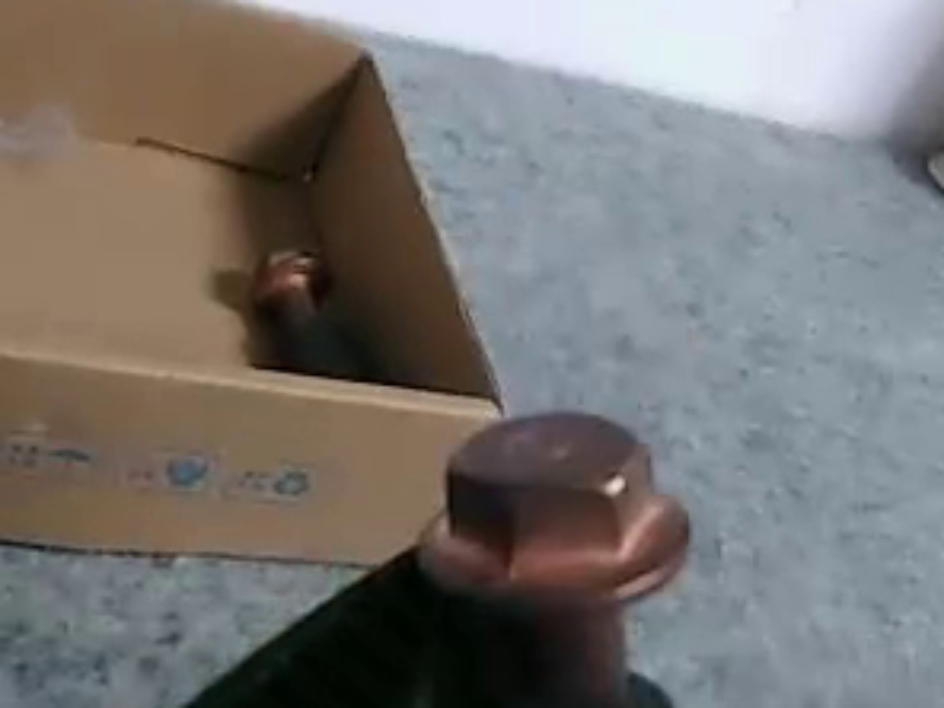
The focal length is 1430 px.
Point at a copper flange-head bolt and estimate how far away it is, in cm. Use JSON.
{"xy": [556, 531], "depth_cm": 10.8}
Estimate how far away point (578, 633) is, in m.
0.108
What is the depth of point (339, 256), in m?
0.387
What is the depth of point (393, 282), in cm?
35.7
